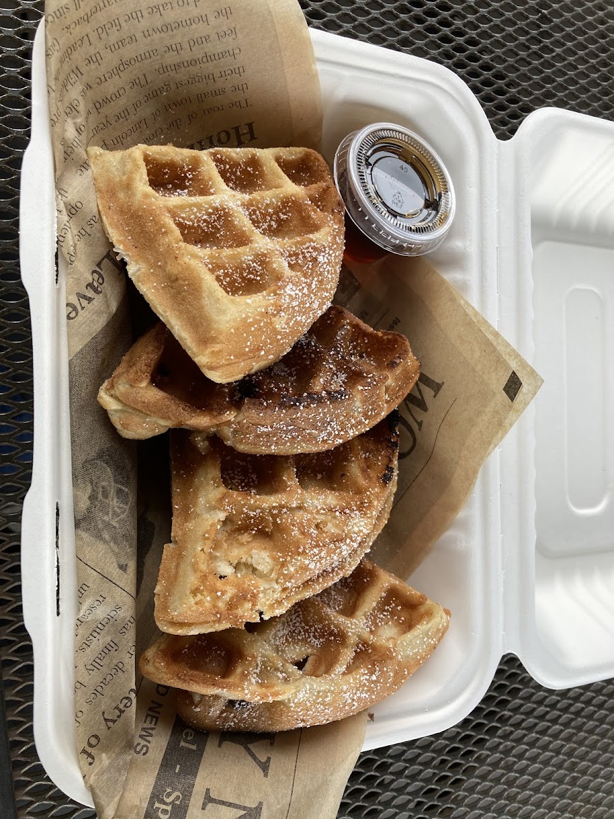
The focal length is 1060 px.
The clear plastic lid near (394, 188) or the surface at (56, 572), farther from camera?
I'd go with the clear plastic lid near (394, 188).
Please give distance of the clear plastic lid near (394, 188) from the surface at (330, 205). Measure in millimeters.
36mm or so.
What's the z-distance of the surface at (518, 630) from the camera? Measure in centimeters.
The depth is 40.6cm.
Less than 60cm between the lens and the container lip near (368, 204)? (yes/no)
yes
